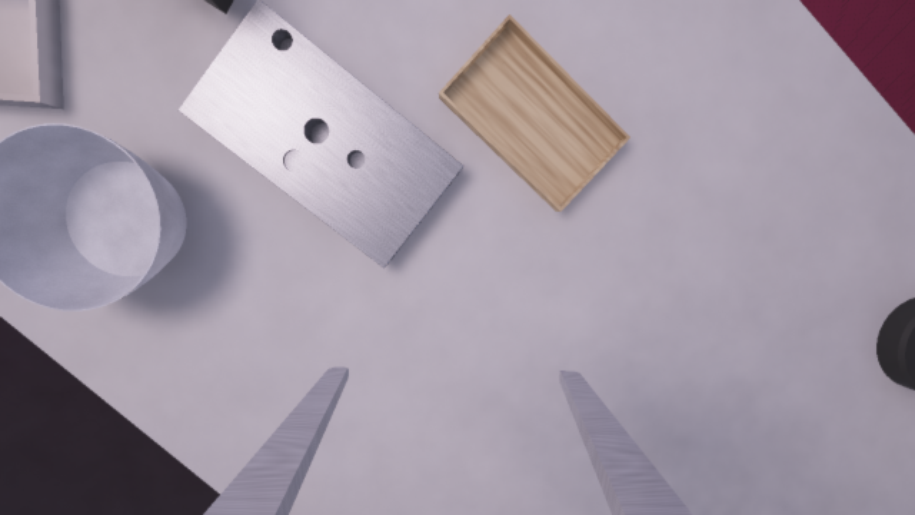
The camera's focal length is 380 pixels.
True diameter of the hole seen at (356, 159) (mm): 15 millimeters
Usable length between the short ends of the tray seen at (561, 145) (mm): 135 millimeters
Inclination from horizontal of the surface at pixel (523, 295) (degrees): 0 degrees
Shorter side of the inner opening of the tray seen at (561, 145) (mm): 78 millimeters
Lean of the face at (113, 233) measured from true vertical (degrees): 90 degrees
